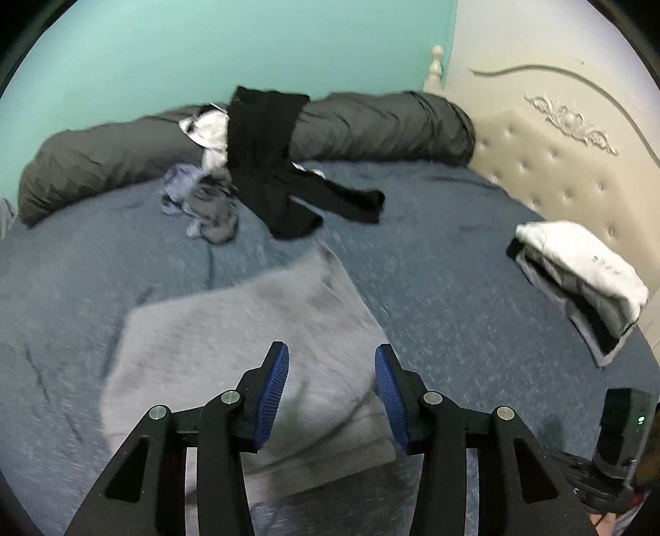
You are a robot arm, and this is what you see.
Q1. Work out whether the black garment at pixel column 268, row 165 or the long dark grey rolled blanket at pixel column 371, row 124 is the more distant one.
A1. the long dark grey rolled blanket

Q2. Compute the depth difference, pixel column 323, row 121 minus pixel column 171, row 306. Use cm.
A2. 46.2 cm

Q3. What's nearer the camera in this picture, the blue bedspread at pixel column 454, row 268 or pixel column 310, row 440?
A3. pixel column 310, row 440

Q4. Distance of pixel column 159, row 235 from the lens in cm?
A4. 38.8 cm

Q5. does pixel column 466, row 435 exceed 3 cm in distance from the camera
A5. yes

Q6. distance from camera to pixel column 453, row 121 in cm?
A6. 72.9 cm

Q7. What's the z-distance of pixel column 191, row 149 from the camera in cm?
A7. 54.4 cm

